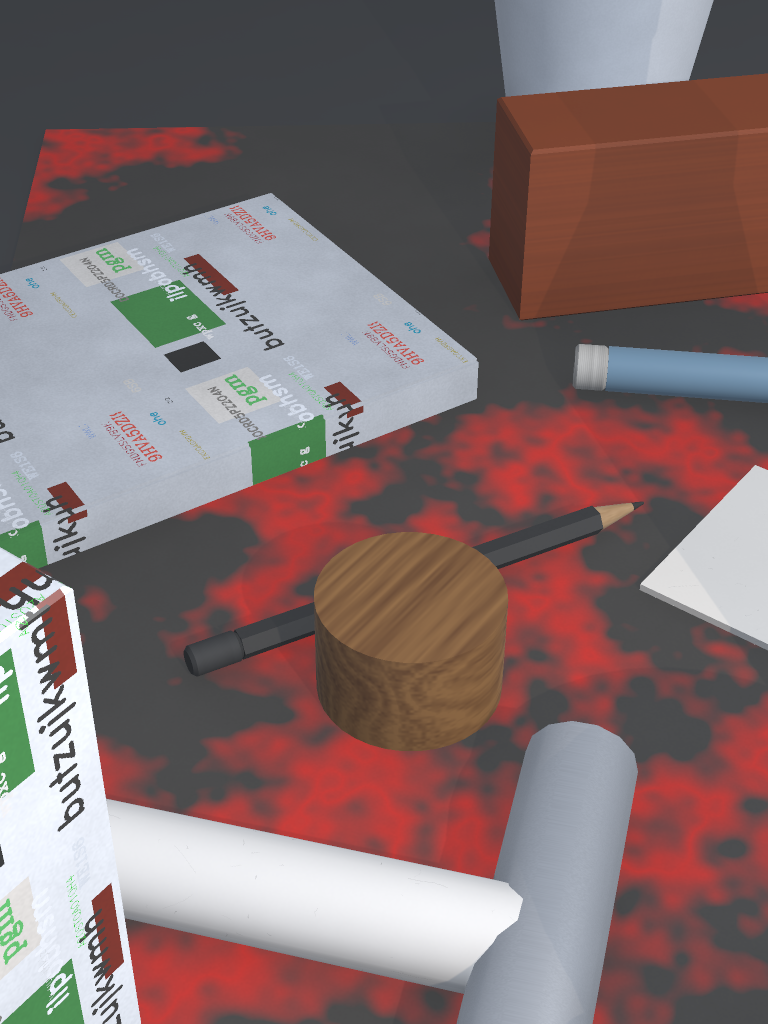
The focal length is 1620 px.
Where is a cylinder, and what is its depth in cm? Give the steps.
Position in the image: (410, 640)
Opposite edges: (411, 532), (411, 750)
Apparent span = 750 - 532 = 218 px
True span: about 5.7 cm
Depth = focal length * true span / apparent span = 1620 * 5.7 / 218 = 42.4 cm
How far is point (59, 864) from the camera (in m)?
0.24
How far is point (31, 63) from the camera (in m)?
0.73
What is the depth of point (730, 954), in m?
0.36
